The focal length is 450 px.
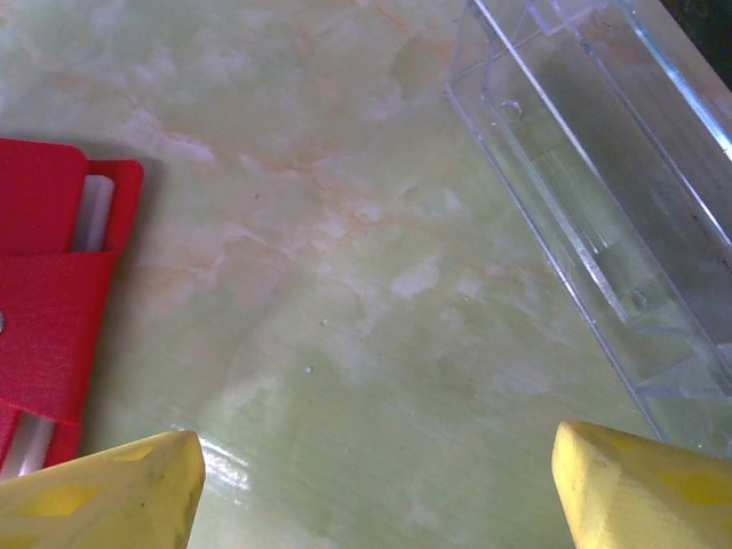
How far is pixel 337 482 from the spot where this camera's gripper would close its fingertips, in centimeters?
3.5

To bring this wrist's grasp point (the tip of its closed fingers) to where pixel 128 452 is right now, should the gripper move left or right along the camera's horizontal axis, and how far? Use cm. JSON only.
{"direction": "left", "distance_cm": 4.6}

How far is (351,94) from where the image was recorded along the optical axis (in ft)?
0.448

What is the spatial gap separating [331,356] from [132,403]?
63 millimetres

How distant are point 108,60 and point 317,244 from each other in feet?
0.334

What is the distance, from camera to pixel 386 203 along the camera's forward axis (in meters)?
0.130

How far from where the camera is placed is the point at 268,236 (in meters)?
0.134

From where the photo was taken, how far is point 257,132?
13.9cm

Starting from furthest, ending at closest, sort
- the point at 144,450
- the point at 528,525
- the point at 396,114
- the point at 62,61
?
the point at 62,61 → the point at 396,114 → the point at 528,525 → the point at 144,450

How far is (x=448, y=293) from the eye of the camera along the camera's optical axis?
123 millimetres

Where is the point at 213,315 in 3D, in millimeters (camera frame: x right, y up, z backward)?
(-46, -12, -133)

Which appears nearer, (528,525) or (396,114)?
(528,525)

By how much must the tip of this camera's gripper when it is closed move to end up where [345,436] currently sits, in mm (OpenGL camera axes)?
(-8, -8, -29)

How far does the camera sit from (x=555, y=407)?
11.4 centimetres

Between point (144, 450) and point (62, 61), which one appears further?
point (62, 61)

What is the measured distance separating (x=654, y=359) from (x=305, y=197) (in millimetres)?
104

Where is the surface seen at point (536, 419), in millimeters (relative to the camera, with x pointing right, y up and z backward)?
(43, -37, -115)

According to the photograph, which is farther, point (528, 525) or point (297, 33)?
point (297, 33)

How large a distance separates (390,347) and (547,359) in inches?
1.63

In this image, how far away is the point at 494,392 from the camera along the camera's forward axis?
0.117m

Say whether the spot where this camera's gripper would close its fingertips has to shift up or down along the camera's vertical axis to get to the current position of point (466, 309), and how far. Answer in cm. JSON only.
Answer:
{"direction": "up", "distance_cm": 2.7}

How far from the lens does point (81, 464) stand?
0.076m

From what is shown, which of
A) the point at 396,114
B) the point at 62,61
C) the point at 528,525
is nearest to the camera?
the point at 528,525

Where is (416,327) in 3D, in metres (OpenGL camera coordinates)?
(0.013, -0.014, -0.123)

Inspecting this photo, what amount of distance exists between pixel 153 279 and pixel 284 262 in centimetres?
4.2

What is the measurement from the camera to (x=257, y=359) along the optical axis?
129mm

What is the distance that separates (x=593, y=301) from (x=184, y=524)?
10.9 cm
